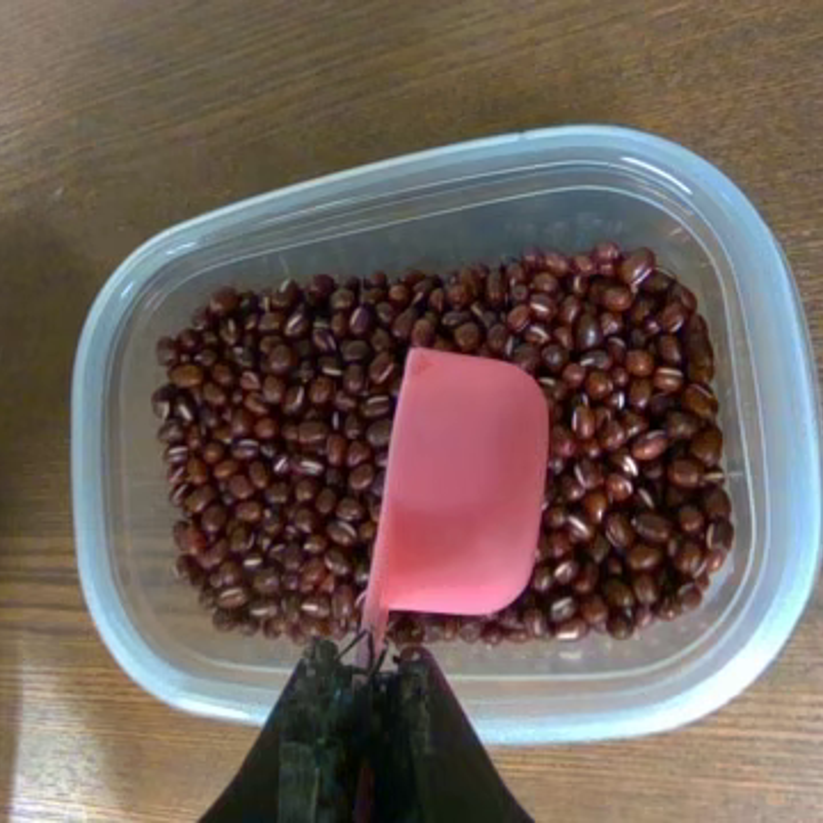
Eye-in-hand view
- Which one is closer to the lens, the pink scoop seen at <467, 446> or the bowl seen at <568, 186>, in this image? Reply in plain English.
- The pink scoop.
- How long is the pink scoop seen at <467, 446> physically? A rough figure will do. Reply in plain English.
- Estimated 0.04m.
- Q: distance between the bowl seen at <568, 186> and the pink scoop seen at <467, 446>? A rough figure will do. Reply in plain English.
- Just about 0.07m.
